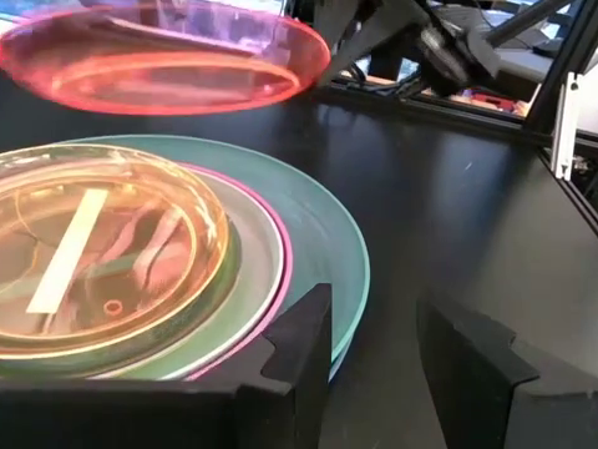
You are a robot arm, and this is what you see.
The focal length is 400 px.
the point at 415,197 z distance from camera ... 15.9 in
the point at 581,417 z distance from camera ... 1.7 in
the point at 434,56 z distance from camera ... 10.2 in
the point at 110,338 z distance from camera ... 7.3 in
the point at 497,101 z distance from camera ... 31.5 in
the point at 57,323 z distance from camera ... 7.5 in
